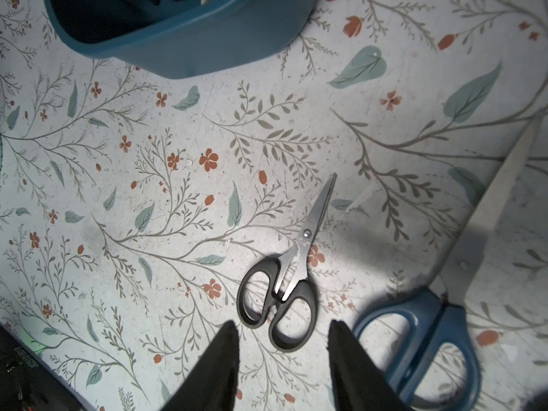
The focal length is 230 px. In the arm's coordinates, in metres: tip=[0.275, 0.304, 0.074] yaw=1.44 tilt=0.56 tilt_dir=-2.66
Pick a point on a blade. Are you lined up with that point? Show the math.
Blade: pixel (464, 260)
Where the gripper would land: (320, 281)
Gap right in the picture ≈ 0.079 m
Gap up in the picture ≈ 0.021 m
Picture right, in the arm's axes = (cos(yaw), sin(yaw)) = (cos(1.44), sin(1.44)) = (0.130, 0.991)
Picture up, in the arm's axes = (-sin(yaw), cos(yaw)) = (-0.991, 0.130)
Move = gap right × picture right + gap up × picture up = 0.079 × (0.130, 0.991) + 0.021 × (-0.991, 0.130) = (-0.011, 0.081) m
Goal = tip + move = (0.275, 0.304) + (-0.011, 0.081) = (0.264, 0.385) m
Length of the move = √((-0.011)² + 0.081²) = 0.082 m
Lined up (within 0.02 m)? 0.082 ≥ 0.02, so no
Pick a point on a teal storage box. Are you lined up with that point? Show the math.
Teal storage box: pixel (183, 39)
Where the gripper would land: (320, 281)
Gap right in the picture ≈ -0.057 m
Gap up in the picture ≈ 0.126 m
Picture right, in the arm's axes = (cos(yaw), sin(yaw)) = (cos(1.44), sin(1.44)) = (0.130, 0.991)
Picture up, in the arm's axes = (-sin(yaw), cos(yaw)) = (-0.991, 0.130)
Move = gap right × picture right + gap up × picture up = -0.057 × (0.130, 0.991) + 0.126 × (-0.991, 0.130) = (-0.132, -0.040) m
Goal = tip + move = (0.275, 0.304) + (-0.132, -0.040) = (0.143, 0.264) m
Length of the move = √((-0.132)² + (-0.040)²) = 0.138 m
Lined up (within 0.02 m)? 0.138 ≥ 0.02, so no
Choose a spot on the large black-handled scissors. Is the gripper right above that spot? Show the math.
Large black-handled scissors: pixel (288, 287)
Where the gripper would land: (320, 281)
Gap right in the picture ≈ -0.021 m
Gap up in the picture ≈ -0.006 m
Picture right, in the arm's axes = (cos(yaw), sin(yaw)) = (cos(1.44), sin(1.44)) = (0.130, 0.991)
Picture up, in the arm's axes = (-sin(yaw), cos(yaw)) = (-0.991, 0.130)
Move = gap right × picture right + gap up × picture up = -0.021 × (0.130, 0.991) + (-0.006) × (-0.991, 0.130) = (0.003, -0.022) m
Goal = tip + move = (0.275, 0.304) + (0.003, -0.022) = (0.278, 0.282) m
Length of the move = √(0.003² + (-0.022)²) = 0.022 m
Lined up (within 0.02 m)? 0.022 ≥ 0.02, so no
